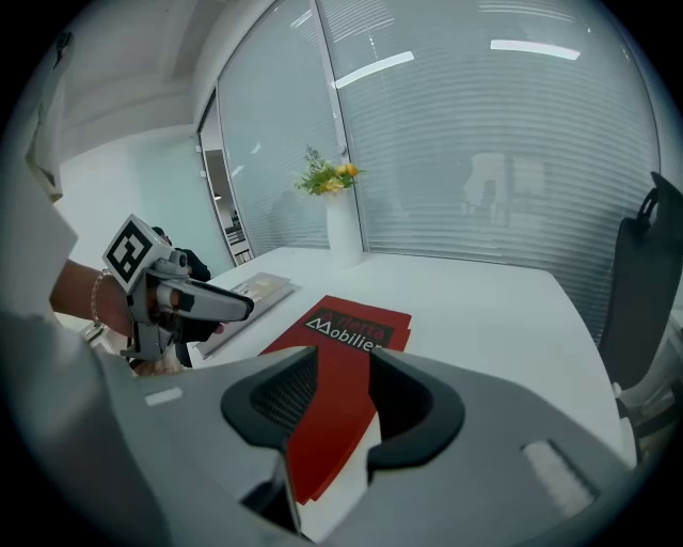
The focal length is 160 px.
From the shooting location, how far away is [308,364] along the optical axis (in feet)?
0.300

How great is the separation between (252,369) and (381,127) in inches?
24.02

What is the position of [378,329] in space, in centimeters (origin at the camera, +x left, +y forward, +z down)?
(-4.9, 21.5, 8.5)

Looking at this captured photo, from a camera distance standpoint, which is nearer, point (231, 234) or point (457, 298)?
point (457, 298)

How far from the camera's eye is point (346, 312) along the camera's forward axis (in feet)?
0.859

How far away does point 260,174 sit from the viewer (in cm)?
81.0

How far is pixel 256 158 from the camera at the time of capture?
30.56 inches

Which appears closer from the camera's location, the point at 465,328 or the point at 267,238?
the point at 465,328

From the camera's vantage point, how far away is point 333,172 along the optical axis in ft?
1.300

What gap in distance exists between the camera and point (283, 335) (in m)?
0.233

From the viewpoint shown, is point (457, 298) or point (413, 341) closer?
point (413, 341)

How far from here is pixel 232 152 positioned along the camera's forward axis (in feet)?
2.953

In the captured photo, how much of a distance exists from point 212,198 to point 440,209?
7.964 feet

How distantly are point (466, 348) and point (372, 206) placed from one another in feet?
1.624

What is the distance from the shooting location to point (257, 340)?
0.915 ft

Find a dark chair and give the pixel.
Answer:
(640, 288)

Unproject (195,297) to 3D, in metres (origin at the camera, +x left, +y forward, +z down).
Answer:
(0.136, 0.116, 0.026)

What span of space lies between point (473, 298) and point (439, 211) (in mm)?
279
